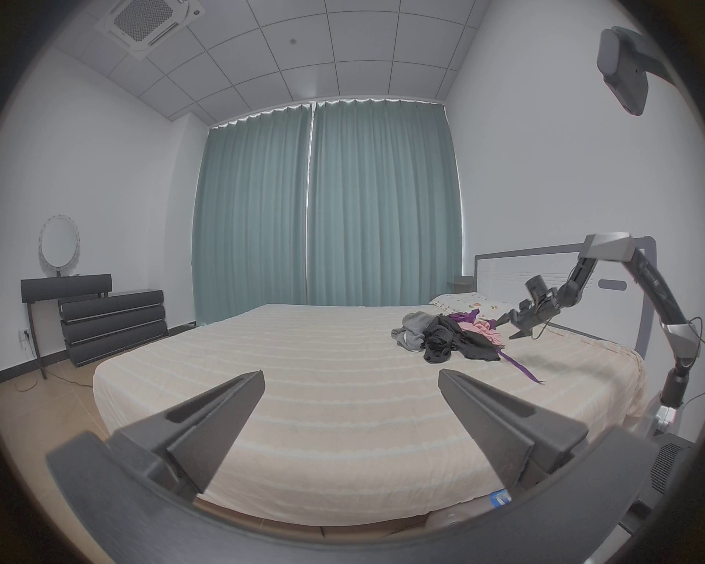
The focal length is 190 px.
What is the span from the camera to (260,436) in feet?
0.928

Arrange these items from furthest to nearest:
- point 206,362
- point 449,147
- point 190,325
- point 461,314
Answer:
point 190,325
point 449,147
point 461,314
point 206,362

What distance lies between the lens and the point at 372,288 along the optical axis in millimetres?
1972

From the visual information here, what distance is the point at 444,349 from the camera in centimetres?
63.6

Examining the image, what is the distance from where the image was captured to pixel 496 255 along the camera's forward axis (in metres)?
1.277

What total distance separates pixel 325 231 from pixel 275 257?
2.039 feet

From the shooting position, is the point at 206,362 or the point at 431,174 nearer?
the point at 206,362

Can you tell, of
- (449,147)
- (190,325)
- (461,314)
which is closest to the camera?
(461,314)

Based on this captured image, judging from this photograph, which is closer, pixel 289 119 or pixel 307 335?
pixel 307 335

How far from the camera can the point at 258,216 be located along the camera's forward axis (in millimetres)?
1983

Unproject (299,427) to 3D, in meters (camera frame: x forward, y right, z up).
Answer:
(0.322, -0.108, -0.297)

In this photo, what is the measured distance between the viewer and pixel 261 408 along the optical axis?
364 millimetres

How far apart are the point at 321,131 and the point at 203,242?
6.623 feet

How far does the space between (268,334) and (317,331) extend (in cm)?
24.2

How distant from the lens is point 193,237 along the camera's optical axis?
2.040m

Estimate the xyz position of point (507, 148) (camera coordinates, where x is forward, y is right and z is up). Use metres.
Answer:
(0.985, 1.166, 1.001)

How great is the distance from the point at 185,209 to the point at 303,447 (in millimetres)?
2886

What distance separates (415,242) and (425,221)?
0.261 metres

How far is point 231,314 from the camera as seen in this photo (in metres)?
2.090

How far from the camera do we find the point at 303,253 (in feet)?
6.516

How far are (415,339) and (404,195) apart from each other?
1686 millimetres

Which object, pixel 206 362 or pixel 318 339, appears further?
pixel 318 339

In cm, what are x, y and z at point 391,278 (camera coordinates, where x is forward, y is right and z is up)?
(195.5, 41.2, 3.5)
